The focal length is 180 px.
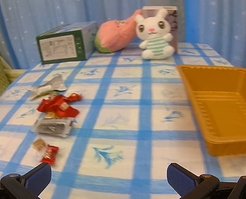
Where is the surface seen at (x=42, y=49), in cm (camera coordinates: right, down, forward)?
(-32.1, -21.2, 69.1)

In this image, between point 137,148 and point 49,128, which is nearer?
point 137,148

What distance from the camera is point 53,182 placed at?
0.845ft

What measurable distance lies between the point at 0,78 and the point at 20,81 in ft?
2.49

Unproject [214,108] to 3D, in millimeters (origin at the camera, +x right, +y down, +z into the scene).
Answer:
(211, 15, 397)

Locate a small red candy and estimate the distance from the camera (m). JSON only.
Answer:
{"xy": [49, 153], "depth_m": 0.291}

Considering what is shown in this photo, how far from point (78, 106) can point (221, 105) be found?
34.4 centimetres

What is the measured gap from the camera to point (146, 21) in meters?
0.62

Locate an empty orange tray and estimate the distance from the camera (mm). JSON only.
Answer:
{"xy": [233, 107], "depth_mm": 393}

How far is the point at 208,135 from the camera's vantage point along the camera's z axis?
0.24m

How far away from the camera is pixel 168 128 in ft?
1.16

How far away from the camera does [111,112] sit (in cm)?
41.1

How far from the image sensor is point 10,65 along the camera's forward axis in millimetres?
1375

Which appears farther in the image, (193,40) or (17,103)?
(193,40)

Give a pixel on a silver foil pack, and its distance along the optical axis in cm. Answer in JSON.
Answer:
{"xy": [47, 86], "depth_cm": 50.3}

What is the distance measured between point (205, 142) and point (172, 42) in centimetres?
47.2

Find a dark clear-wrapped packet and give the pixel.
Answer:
(53, 127)

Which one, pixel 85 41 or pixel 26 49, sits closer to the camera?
pixel 85 41

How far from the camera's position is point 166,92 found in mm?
465

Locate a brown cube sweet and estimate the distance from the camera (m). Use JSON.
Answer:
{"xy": [39, 144], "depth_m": 0.321}

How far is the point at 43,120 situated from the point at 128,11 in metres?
0.78

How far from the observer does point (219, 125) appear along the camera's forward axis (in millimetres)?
345
